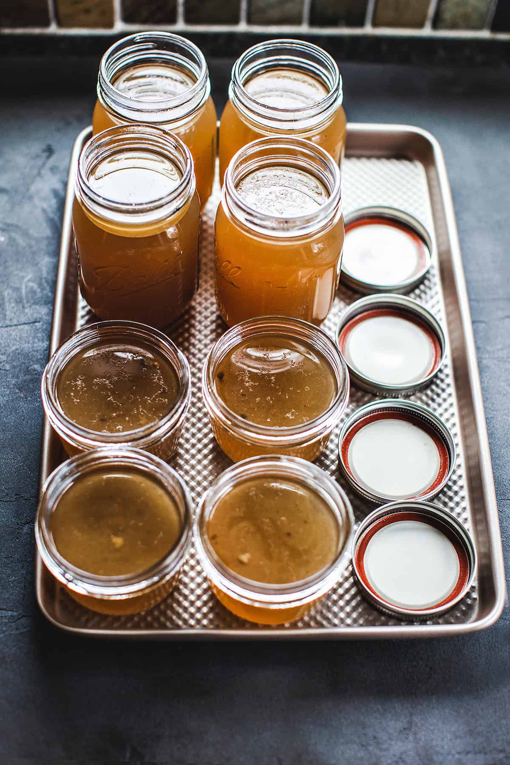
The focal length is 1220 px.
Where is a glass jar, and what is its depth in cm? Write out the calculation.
Position in the image: (137, 224)
Edge pixels: (132, 125), (143, 322)
Apparent size = sqrt((143 - 132)^2 + (322 - 125)^2) = 197 px
True size ≈ 14.6 cm
Depth = focal length * true size / apparent size = 1220 * 14.6 / 197 = 90.4 cm
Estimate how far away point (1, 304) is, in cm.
102.6
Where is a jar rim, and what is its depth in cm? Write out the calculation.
Position in the image: (270, 589)
Edge pixels: (236, 598), (314, 465)
Apparent size = sqrt((314 - 236)^2 + (598 - 465)^2) = 154 px
True size ≈ 10.4 cm
Depth = focal length * true size / apparent size = 1220 * 10.4 / 154 = 82.4 cm
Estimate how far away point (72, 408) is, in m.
0.87
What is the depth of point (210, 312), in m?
0.99
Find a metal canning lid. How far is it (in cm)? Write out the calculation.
Position in the image: (412, 560)
Edge pixels: (354, 539), (471, 581)
Apparent size = sqrt((471 - 354)^2 + (581 - 539)^2) = 124 px
True size ≈ 8.9 cm
Depth = focal length * true size / apparent size = 1220 * 8.9 / 124 = 87.6 cm
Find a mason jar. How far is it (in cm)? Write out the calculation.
Position in the image: (278, 233)
Edge pixels: (270, 313), (287, 137)
Apparent size = sqrt((287 - 270)^2 + (313 - 137)^2) = 177 px
True size ≈ 13.0 cm
Depth = focal length * true size / apparent size = 1220 * 13.0 / 177 = 89.6 cm
